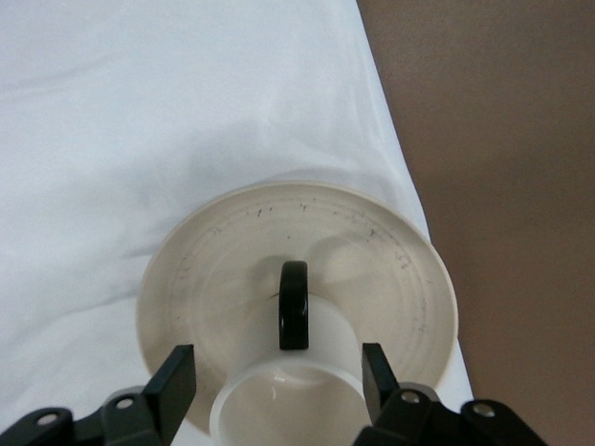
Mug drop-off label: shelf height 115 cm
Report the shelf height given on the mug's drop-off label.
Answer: The label gives a shelf height of 115 cm.
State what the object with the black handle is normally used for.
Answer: Drinking hot beverages
Depth reading at the mug located at (291, 407)? I need it in inches. Leave out the unit.
Answer: 11.2
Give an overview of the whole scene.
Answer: A white mug with a black handle is in front of the black gripper jaws, above a round cream-coloured plate with small dark marks on it. The plate rests on a white cloth, and a brown surface fills the right side of the view.
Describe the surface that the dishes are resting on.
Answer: They are resting on a white cloth, with a plain brown surface visible beyond its edge.
Which has the lower depth value, the surface at (122, 417) or the surface at (32, 158)?
Answer: surface at (122, 417)
